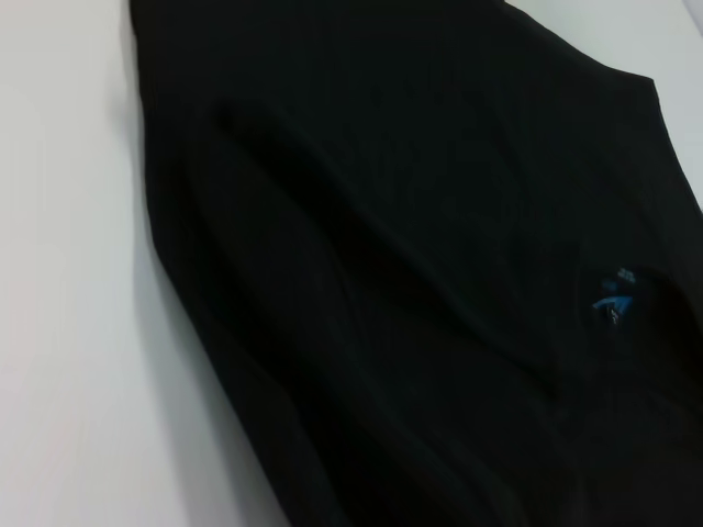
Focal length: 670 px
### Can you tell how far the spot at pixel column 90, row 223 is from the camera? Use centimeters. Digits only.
19.7

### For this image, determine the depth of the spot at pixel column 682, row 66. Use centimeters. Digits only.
79.9

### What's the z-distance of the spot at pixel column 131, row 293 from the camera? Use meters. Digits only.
0.195

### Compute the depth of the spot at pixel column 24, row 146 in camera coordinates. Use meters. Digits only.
0.195

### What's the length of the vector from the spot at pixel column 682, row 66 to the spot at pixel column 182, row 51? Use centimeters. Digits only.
73.0

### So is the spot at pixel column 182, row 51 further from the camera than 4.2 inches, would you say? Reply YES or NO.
YES.

